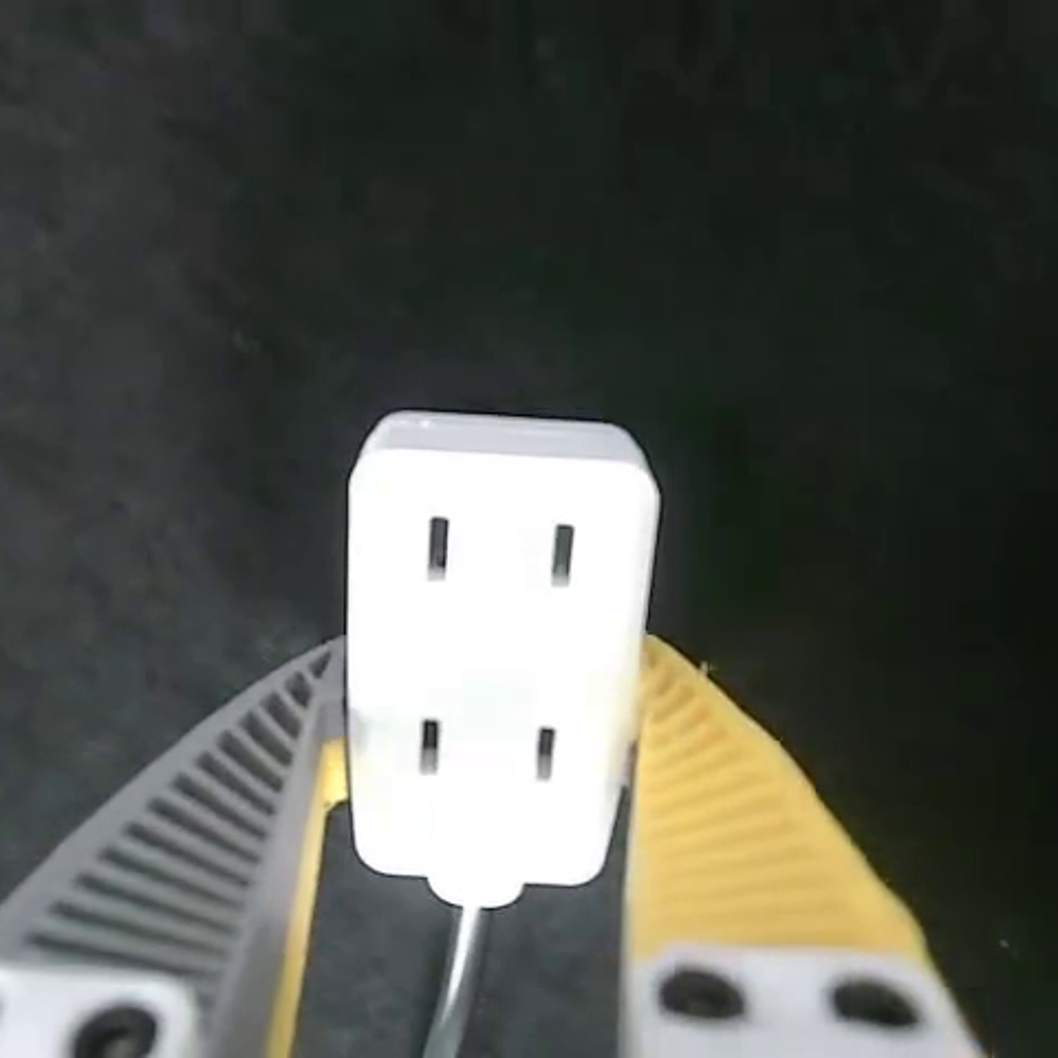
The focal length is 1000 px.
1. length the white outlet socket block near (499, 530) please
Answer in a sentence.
Measured end to end, the white outlet socket block near (499, 530) is approximately 2.2 in.
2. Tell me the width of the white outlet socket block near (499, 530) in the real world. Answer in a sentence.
The real-world width of the white outlet socket block near (499, 530) is close to 1.2 in.
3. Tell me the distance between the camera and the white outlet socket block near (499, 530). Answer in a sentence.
Measured from the camera, the white outlet socket block near (499, 530) is 3.9 in away.
